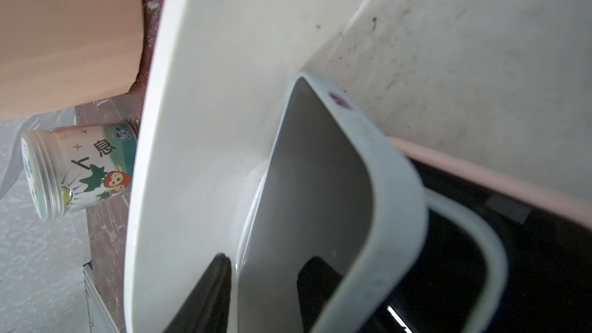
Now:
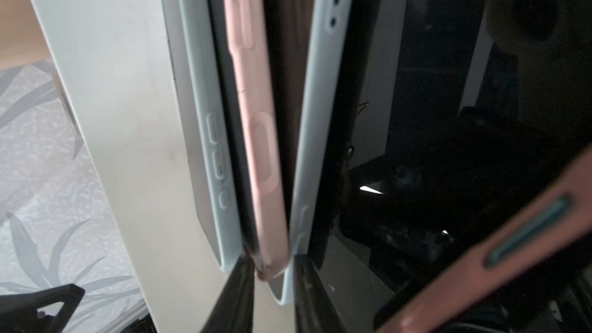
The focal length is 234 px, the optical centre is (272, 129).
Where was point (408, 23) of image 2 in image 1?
moved
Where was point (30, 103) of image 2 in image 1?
out of view
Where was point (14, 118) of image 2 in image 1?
out of view
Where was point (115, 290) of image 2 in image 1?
out of view
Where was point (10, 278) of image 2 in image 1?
out of view
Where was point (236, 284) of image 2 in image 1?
on the gripper
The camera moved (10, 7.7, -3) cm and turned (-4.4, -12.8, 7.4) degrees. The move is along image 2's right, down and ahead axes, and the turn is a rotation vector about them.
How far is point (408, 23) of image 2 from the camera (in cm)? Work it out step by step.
Same point in image 1: it moved, so can't triangulate
Estimated depth ≈ 5.7 cm
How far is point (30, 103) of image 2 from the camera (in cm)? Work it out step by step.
Same point in image 1: out of view, so can't triangulate
Estimated depth ≈ 47.9 cm
